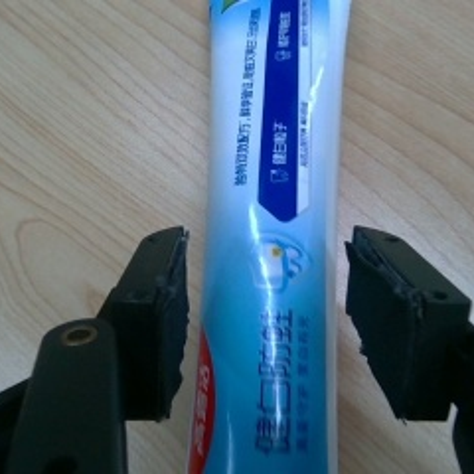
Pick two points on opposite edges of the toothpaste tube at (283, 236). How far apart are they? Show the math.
Actual size ~ 3.5 cm
Edges: (208, 235), (332, 238)
Size in pixels = sqrt((332 - 208)**2 + (238 - 235)**2) = 124 px
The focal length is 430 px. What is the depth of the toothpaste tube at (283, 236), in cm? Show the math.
Distance from the camera = focal length * actual size / size in pixels = 430 * 3.5 / 124 = 12.1 cm
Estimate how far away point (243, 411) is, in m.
0.100
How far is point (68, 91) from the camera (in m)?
0.184
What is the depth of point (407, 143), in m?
0.152
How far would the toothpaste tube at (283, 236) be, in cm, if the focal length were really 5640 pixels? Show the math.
Distance from the camera = focal length * actual size / size in pixels = 5640 * 3.5 / 124 = 159.2 cm
